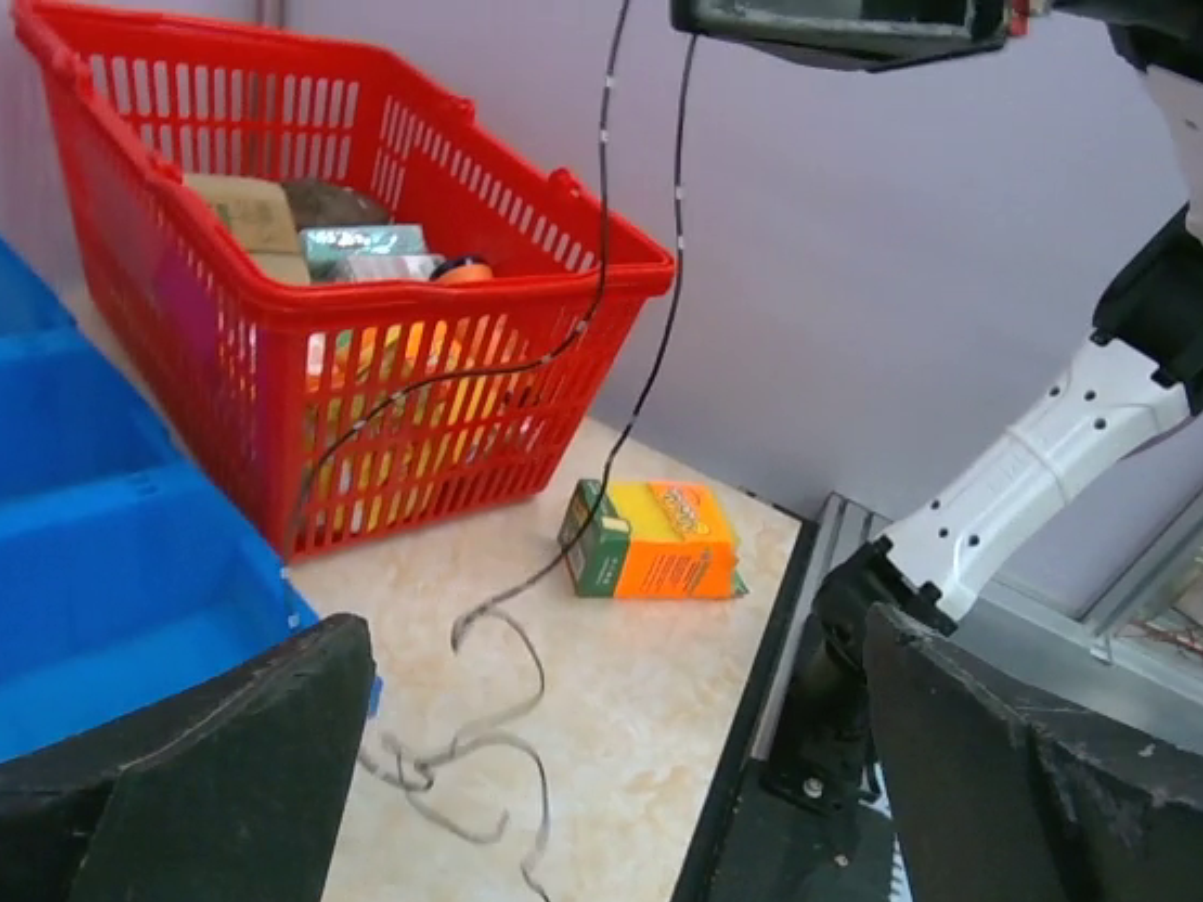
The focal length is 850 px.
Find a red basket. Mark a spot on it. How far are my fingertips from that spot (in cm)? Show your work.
Where the fingertips would meet: at (612, 631), depth ≈ 14.9 cm
Red basket: at (261, 367), depth ≈ 47.1 cm
Ahead = object depth − fingertip depth = 47.1 − 14.9 = 32.2 cm
Right of the fingertips ≈ -19.4 cm
Down from the fingertips ≈ -10.5 cm
Straight-line distance = √(ahead² + right² + down²) = √(32.2² + (-19.4)² + (-10.5)²) = 39.0 cm
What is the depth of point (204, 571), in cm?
53.3
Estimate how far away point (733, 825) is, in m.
0.554
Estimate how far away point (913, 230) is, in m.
0.742
